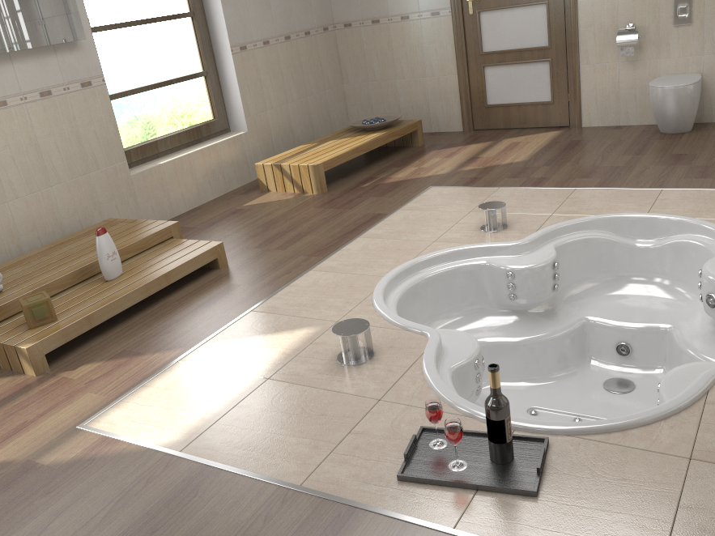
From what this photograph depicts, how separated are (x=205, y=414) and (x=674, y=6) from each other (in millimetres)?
4635

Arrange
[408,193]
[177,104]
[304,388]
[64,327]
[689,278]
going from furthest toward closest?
[177,104], [408,193], [689,278], [64,327], [304,388]

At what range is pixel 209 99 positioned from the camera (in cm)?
573

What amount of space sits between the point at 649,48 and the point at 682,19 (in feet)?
0.99

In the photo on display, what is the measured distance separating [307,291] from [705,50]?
3736 mm

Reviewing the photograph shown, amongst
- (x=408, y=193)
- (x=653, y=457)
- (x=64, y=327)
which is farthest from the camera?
(x=408, y=193)

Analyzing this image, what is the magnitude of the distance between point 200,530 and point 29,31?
3285 millimetres

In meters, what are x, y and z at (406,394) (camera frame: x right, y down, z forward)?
(0.17, 0.45, 2.52)

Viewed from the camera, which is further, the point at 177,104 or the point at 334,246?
the point at 177,104

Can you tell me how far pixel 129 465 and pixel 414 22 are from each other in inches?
199

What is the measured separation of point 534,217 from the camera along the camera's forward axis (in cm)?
405

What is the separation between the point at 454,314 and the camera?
3767mm

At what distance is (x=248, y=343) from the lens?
10.1 feet

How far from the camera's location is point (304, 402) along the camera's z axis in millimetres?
2577

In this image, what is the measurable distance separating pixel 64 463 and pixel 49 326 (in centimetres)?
98

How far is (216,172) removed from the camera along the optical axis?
18.3 feet

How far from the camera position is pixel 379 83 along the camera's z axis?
679cm

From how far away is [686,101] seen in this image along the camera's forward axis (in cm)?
507

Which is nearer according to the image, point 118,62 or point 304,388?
point 304,388

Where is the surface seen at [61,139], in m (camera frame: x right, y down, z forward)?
(-1.82, -0.79, 4.43)

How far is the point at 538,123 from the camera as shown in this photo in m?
6.16

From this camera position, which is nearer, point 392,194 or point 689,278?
point 689,278

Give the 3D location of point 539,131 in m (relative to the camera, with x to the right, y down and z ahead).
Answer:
(1.54, -1.15, 6.05)
